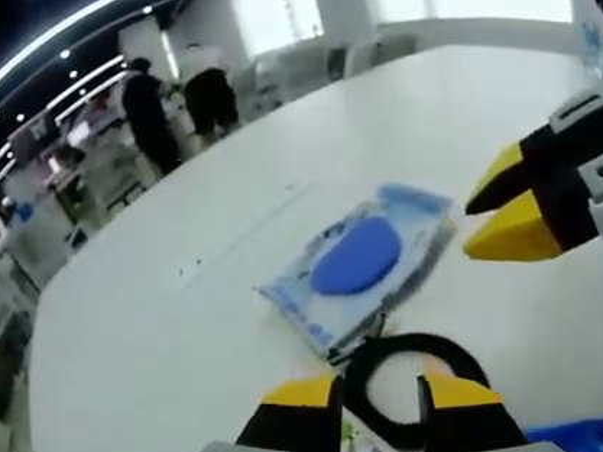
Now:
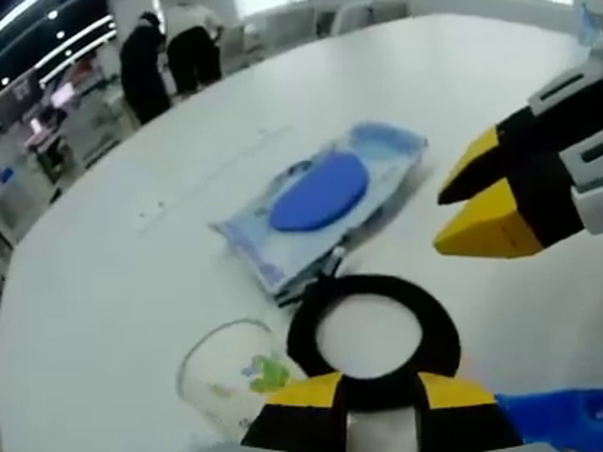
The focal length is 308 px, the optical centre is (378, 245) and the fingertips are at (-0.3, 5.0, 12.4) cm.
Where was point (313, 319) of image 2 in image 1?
[363, 376]
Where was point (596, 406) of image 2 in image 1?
out of view
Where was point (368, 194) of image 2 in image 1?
[402, 259]
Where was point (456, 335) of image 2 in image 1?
[485, 380]
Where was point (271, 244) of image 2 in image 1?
[315, 306]
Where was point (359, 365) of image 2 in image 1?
[404, 413]
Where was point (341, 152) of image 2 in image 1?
[372, 217]
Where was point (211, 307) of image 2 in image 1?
[265, 367]
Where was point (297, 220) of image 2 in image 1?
[338, 283]
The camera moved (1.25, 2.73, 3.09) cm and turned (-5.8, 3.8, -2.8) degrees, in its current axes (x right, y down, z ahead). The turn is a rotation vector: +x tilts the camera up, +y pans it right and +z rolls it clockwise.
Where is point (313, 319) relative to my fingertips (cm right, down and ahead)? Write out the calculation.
In image 1: (363, 376)
Lens distortion: small
With the camera's turn undone = (363, 376) rotated by (5.8, -3.8, 2.8) degrees = (338, 340)
Shift in x = 338 - 313 = 25 px
Pixels from centre = 338 - 378 = -40 px
Depth = (focal length * move right - pixels from centre * move ahead) / shift = (308 * 1.25 - (-40) * 3.09) / 25 = (385 - (-123.6)) / 25 = 508.6 / 25 = 20.3 cm
Right of the camera ~ -4.4 cm
Down from the camera ~ 5.1 cm
From the fingertips = (right, down, depth) - fingertips = (-4.4, 5.1, 20.3) - (-0.3, 5.0, 12.4) = (-4.1, 0.1, 7.9) cm
Would closing now pinch that exact spot? no
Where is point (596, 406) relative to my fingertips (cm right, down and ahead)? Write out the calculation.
In image 1: out of view, so can't triangulate
Depth by eye ~ 13.4 cm
Right of the camera ~ 13.4 cm
Down from the camera ~ 9.9 cm
From the fingertips = (right, down, depth) - fingertips = (13.4, 9.9, 13.4) - (-0.3, 5.0, 12.4) = (13.7, 4.9, 1.0) cm
Would closing now pinch that exact spot? no
